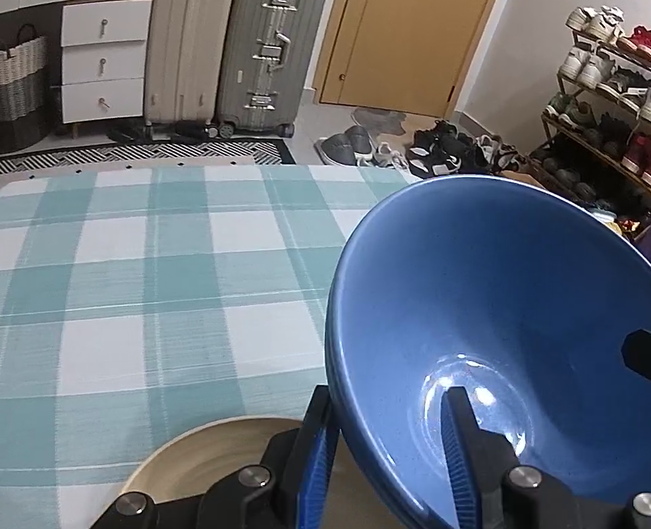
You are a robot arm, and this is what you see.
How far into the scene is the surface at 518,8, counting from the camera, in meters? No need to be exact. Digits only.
2.2
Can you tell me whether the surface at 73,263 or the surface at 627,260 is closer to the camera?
surface at 627,260
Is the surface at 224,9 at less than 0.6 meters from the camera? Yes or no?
No
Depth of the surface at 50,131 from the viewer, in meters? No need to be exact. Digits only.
1.7
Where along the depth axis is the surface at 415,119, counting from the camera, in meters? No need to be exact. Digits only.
2.8
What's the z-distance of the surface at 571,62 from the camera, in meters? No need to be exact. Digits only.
1.6
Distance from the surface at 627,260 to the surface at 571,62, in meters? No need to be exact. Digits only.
2.0
